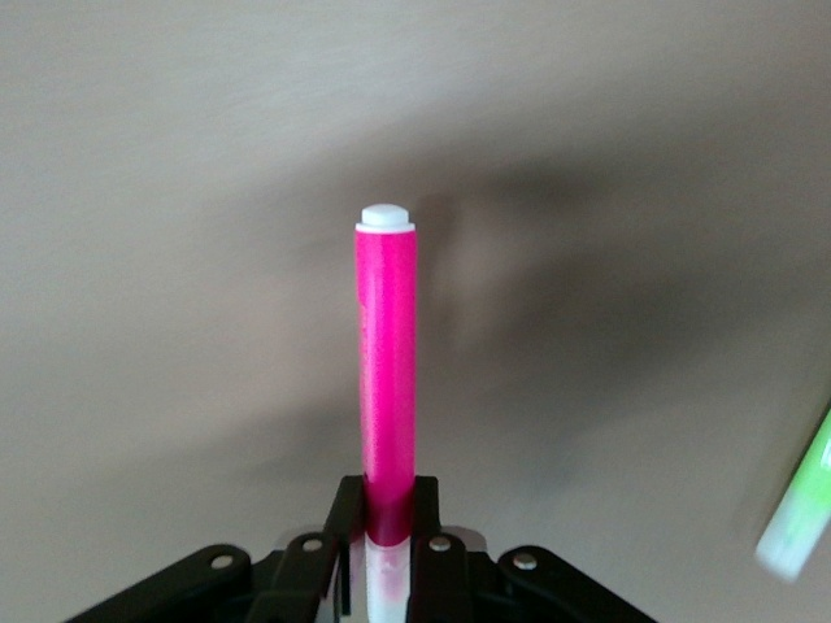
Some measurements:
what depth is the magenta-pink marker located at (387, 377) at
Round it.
13 cm.
